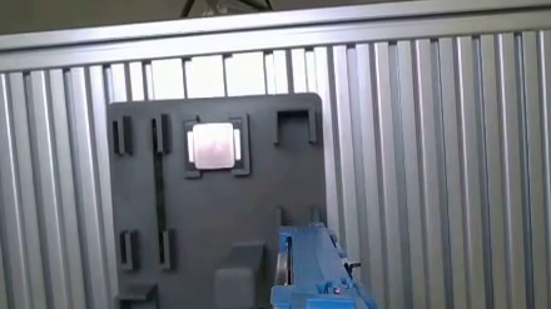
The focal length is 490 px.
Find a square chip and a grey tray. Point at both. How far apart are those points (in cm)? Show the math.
Square chip: at (214, 146), depth ~ 45.6 cm
Grey tray: at (217, 240), depth ~ 47.6 cm
Gap in the image plane ~ 9.0 cm
Depth gap = 47.6 - 45.6 = 2.0 cm
Straight-line distance = sqrt(gap in the image plane**2 + depth gap**2) = sqrt(9.0**2 + 2.0**2) = 9.2 cm
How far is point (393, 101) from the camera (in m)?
0.473
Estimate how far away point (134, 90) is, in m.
0.476
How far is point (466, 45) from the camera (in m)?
0.468
